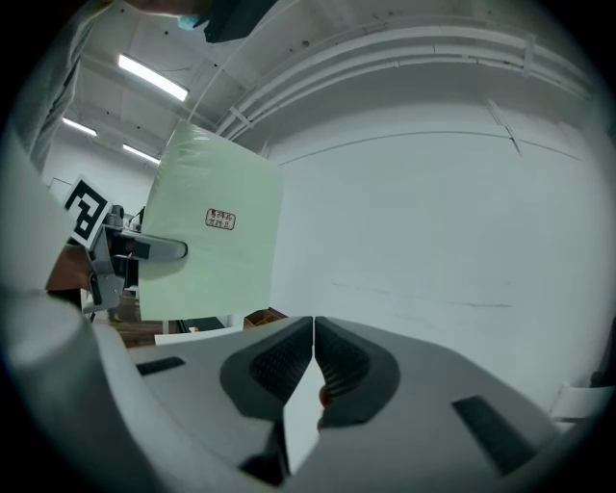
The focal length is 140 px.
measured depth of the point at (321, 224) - 0.976 meters
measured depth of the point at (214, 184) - 0.210 meters
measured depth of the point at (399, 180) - 0.749 meters
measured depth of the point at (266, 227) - 0.296 meters
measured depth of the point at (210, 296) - 0.218 meters
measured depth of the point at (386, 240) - 0.732 meters
